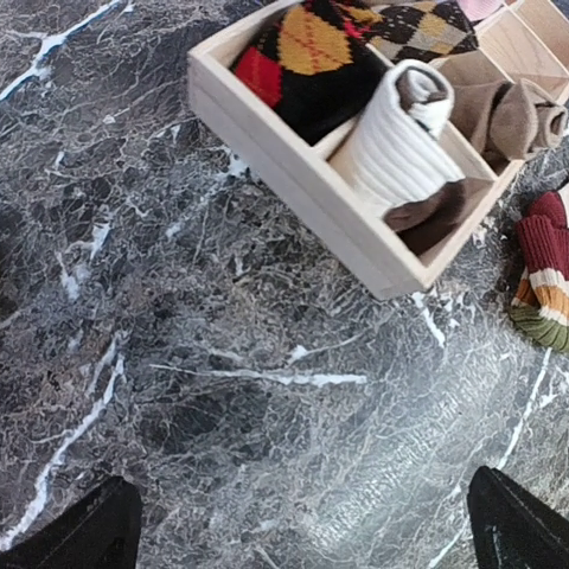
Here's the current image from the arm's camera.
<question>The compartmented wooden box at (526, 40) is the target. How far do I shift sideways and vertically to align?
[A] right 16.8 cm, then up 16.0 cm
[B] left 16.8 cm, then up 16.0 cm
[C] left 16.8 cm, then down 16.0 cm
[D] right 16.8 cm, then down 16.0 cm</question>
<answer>[A]</answer>
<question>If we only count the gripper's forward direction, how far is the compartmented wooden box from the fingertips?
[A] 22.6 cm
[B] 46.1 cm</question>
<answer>[A]</answer>
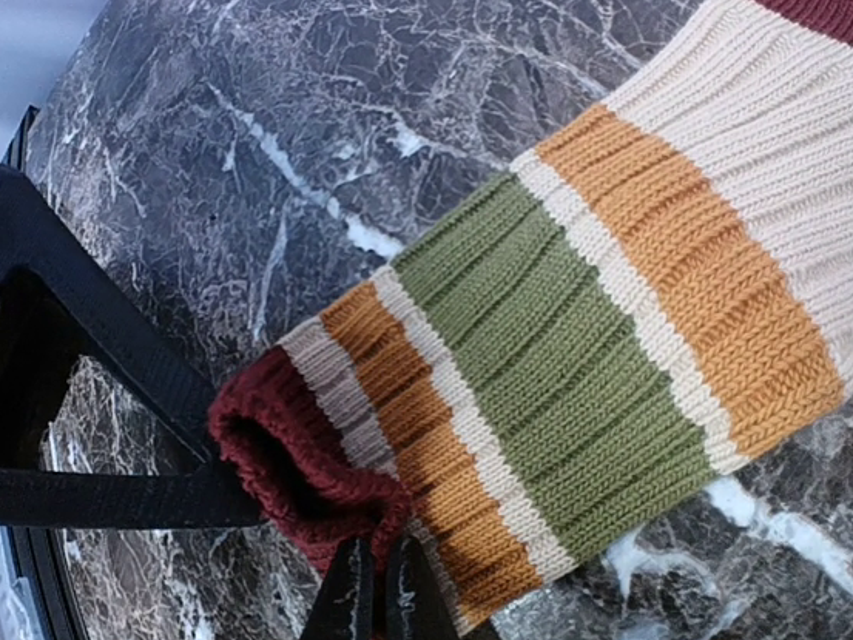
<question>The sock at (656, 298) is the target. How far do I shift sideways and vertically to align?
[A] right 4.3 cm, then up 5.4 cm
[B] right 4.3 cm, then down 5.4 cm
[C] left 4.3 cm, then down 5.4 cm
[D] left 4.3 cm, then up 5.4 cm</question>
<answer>[A]</answer>
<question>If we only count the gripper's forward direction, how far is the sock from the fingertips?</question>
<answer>0.6 cm</answer>
